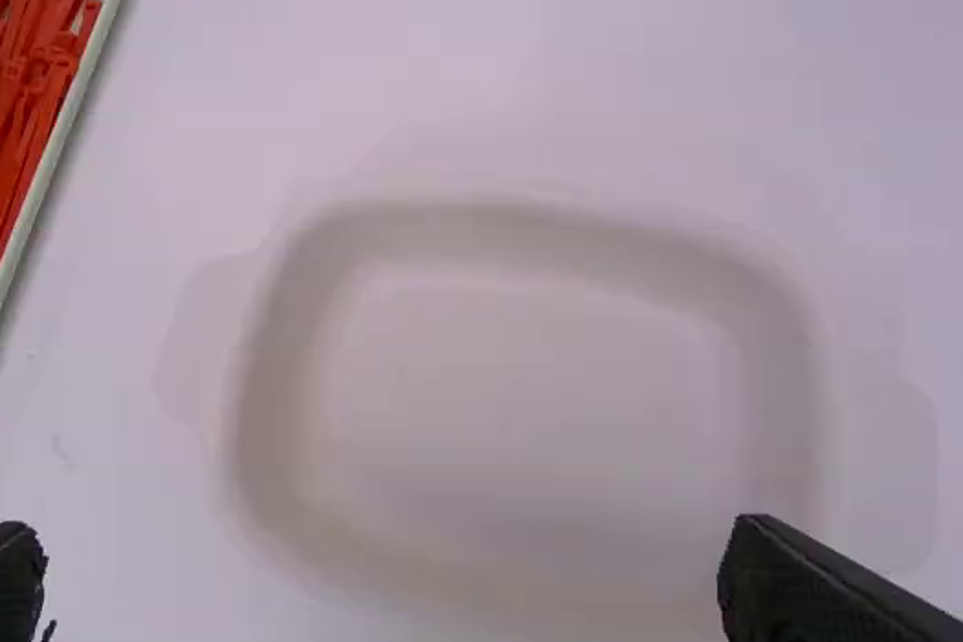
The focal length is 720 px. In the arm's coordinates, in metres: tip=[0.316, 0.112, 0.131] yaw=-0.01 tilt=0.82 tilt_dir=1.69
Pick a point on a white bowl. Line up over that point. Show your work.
White bowl: pixel (527, 382)
Where the gripper would land: (458, 562)
Offset right in the image ~ 0.028 m
Offset up in the image ~ 0.062 m
Image right, in the arm's axes = (cos(yaw), sin(yaw)) = (cos(-0.01), sin(-0.01)) = (1.000, -0.010)
Image up, in the arm's axes = (-sin(yaw), cos(yaw)) = (0.010, 1.000)
Move = offset right * image right + offset up * image up = 0.028 * (1.000, -0.010) + 0.062 * (0.010, 1.000) = (0.029, 0.062) m
Target = tip + move = (0.316, 0.112) + (0.029, 0.062) = (0.345, 0.174) m
Distance to move = sqrt(0.029**2 + 0.062**2) = 0.068 m
Lined up before moving (within 0.02 m)? 0.068 >= 0.02, so no
